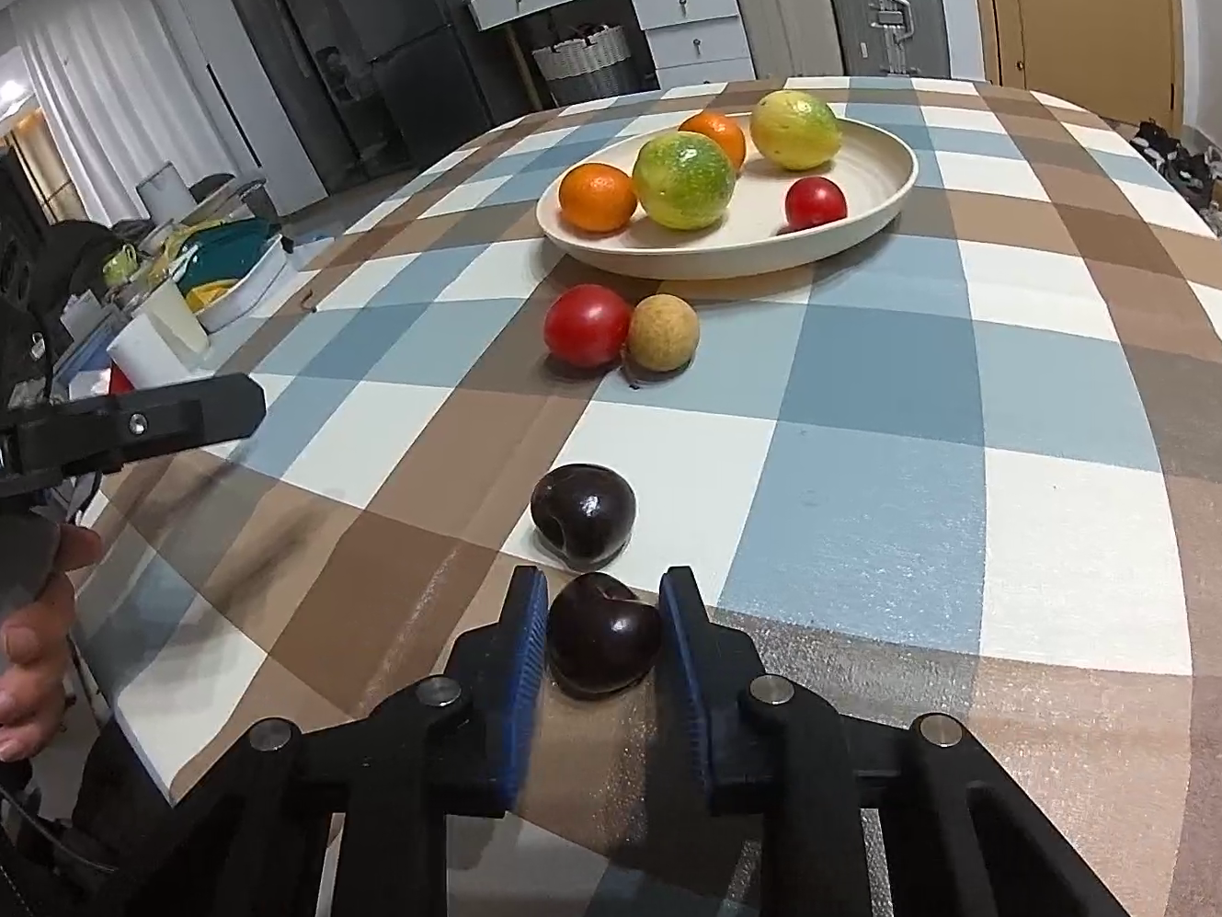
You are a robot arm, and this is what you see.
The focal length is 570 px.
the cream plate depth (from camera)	26 centimetres
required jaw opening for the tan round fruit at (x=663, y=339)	2 centimetres
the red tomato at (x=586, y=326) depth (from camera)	19 centimetres
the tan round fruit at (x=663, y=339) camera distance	18 centimetres
